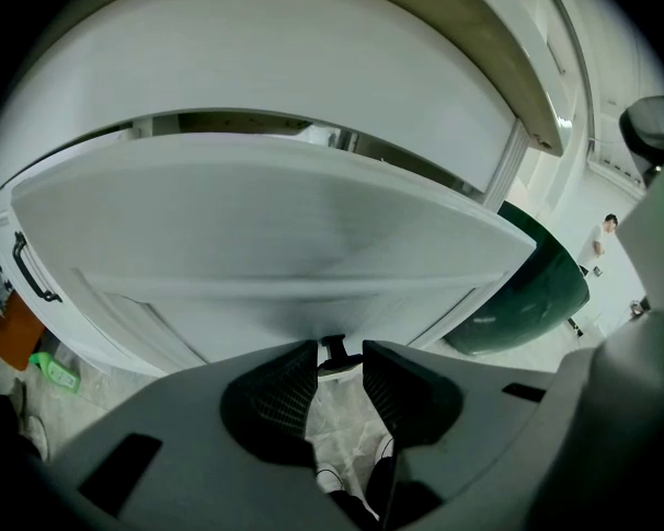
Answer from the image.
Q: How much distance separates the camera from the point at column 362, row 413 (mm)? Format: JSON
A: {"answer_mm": 372}
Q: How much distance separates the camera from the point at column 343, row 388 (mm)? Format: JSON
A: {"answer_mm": 415}
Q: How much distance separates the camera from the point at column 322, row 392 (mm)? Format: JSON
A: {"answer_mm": 395}
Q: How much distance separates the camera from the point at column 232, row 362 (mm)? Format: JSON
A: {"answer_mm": 60}
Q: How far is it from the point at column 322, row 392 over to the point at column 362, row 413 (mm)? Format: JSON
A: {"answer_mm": 129}
